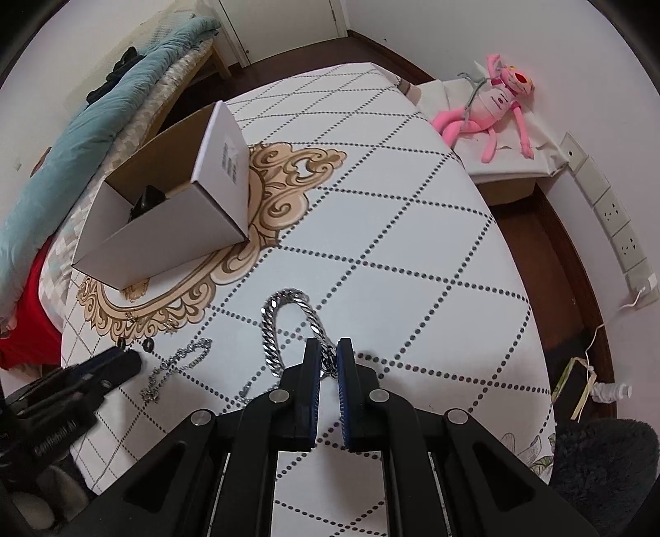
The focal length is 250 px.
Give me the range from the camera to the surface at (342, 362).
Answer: I'd estimate 3.8 in.
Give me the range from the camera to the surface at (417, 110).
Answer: I'd estimate 8.2 in.
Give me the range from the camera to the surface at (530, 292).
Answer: I'd estimate 19.7 in.
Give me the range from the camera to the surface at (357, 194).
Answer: I'd estimate 7.1 in.
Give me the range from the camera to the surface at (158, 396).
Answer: I'd estimate 6.1 in.
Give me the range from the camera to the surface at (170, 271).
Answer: I'd estimate 7.7 in.
